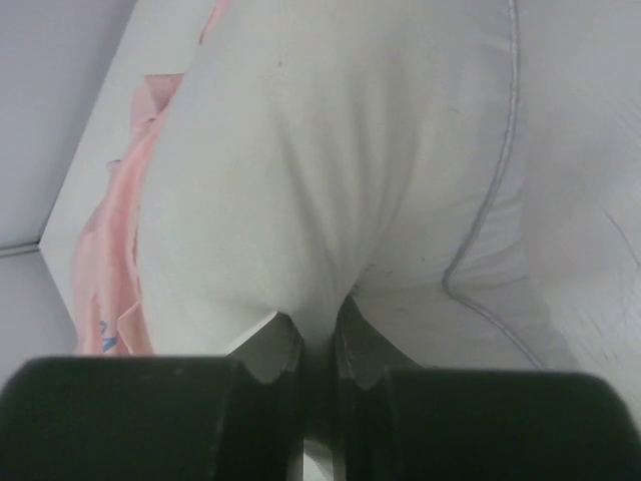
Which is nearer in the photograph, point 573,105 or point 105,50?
point 573,105

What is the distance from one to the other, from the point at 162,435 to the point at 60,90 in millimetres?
798

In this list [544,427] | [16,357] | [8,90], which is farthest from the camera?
[16,357]

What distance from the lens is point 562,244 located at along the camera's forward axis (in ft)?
0.994

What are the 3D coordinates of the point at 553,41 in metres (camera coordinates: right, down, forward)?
(0.169, -0.151, 0.279)

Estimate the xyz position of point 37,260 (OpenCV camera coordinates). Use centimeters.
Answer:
(-74.9, 3.2, 100.8)

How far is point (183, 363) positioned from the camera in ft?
0.110

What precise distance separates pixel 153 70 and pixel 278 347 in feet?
2.117

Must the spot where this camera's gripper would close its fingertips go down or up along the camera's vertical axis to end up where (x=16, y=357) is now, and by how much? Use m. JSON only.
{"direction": "down", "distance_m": 0.231}

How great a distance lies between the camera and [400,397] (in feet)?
0.103

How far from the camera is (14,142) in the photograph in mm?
683

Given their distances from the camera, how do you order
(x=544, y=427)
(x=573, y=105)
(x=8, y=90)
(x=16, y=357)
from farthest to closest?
1. (x=16, y=357)
2. (x=8, y=90)
3. (x=573, y=105)
4. (x=544, y=427)

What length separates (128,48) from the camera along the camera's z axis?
0.625 m

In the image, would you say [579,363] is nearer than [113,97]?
Yes

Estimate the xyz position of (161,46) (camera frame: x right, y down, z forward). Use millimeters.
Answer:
(-245, -307, 584)

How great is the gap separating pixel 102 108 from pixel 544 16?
0.704m

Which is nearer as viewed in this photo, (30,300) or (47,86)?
(47,86)

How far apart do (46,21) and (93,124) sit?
0.676 feet

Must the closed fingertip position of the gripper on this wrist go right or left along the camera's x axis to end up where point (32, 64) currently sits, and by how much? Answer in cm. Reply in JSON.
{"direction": "left", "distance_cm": 44.0}

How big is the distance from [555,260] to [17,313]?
3.644ft

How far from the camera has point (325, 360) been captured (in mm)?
105

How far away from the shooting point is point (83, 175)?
0.775 meters

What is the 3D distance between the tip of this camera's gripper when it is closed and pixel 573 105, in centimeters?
26.0

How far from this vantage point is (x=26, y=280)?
3.170ft

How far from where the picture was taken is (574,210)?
29.6 centimetres

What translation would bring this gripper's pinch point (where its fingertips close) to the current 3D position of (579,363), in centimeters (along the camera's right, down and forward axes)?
(20.6, 7.4, 15.5)

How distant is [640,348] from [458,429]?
0.361 m
